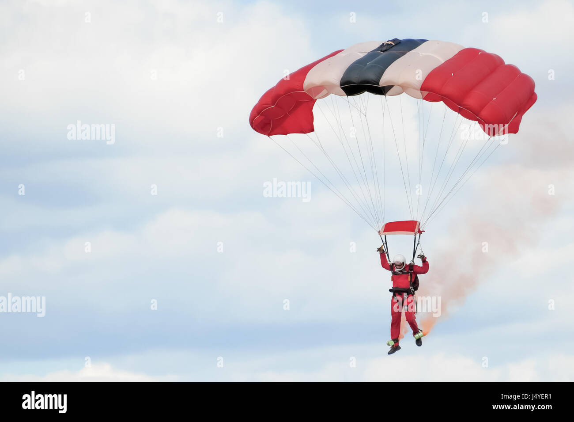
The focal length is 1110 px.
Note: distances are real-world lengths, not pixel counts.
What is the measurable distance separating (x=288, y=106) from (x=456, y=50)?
4.28 metres

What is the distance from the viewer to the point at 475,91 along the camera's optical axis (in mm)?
23781

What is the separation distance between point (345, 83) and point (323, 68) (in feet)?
3.16

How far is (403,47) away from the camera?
82.8 ft

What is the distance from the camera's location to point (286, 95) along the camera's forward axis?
26.3 meters

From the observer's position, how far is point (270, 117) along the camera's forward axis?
26.8m

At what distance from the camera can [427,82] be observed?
2383 cm

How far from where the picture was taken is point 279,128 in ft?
90.1

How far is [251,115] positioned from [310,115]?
1.66 meters

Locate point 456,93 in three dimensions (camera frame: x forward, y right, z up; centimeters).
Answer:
(2358, 362, 249)

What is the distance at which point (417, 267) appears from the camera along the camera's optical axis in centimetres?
2391

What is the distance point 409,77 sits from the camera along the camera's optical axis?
23859 mm

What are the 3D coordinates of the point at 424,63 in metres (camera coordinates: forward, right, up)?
(24.31, 3.01, 3.23)

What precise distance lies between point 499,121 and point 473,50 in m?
2.34

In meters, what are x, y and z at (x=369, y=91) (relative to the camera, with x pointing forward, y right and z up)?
(24.53, 1.84, 2.64)

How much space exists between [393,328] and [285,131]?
240 inches

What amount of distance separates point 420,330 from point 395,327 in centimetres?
54

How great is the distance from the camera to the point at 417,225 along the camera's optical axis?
2416 centimetres
